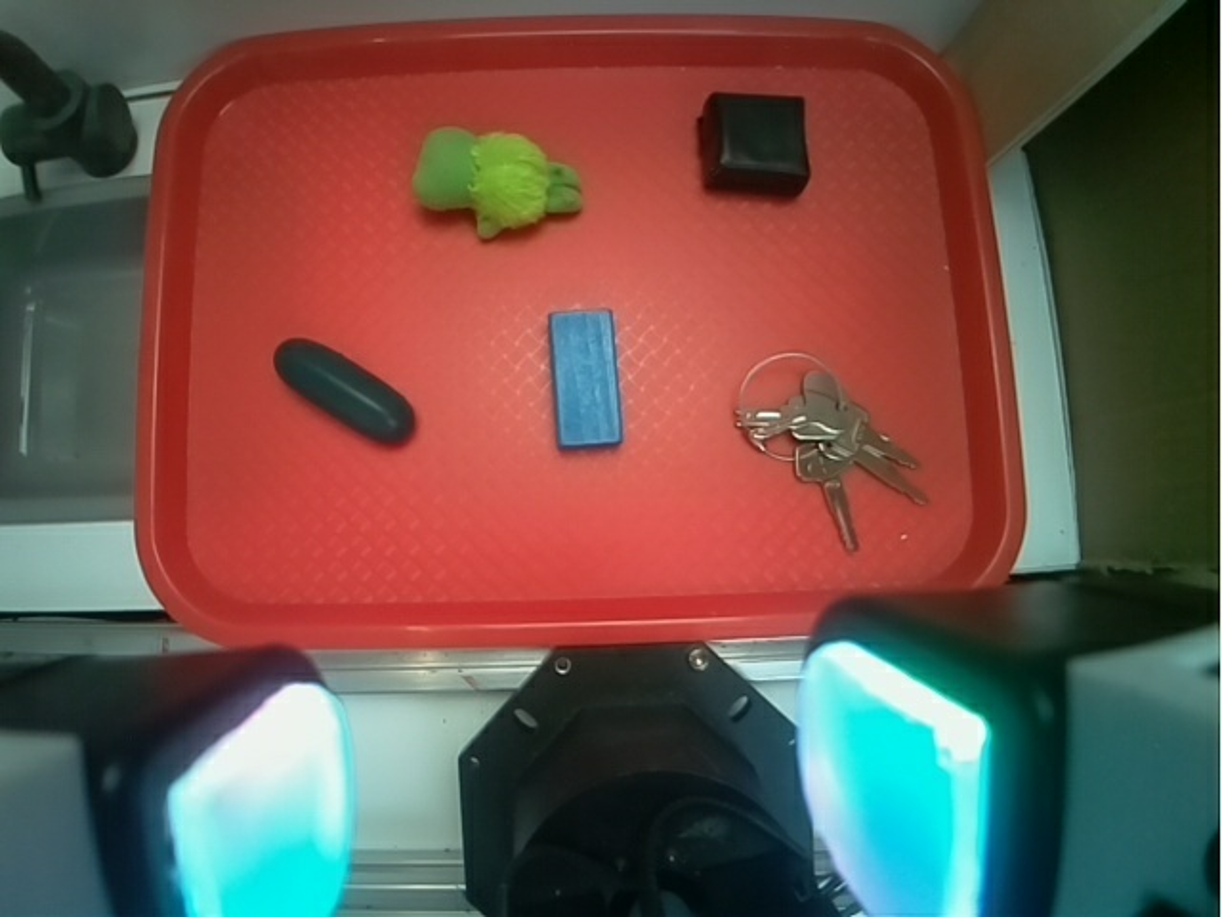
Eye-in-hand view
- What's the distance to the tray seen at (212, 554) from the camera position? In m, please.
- 0.289 metres
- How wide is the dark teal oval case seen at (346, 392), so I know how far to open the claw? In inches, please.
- 1.0 inches
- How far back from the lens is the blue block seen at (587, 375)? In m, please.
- 0.287 metres
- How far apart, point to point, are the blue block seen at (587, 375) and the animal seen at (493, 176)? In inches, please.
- 3.9 inches
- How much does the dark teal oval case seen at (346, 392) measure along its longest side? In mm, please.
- 73 millimetres
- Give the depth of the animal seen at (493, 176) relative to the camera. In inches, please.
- 11.0 inches
